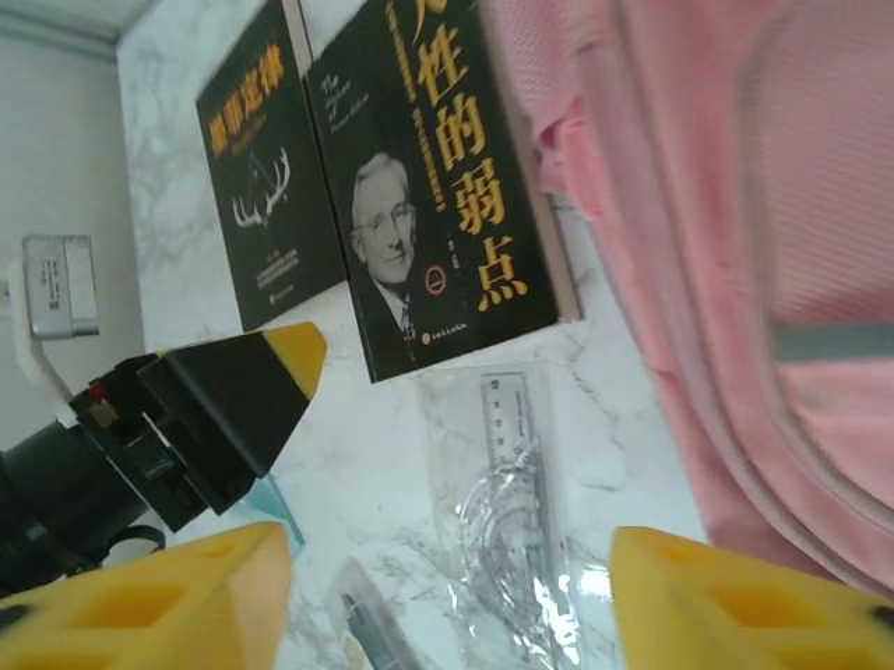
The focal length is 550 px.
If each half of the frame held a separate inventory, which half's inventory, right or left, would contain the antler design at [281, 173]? Left
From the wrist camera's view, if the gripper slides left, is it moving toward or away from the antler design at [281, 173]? Toward
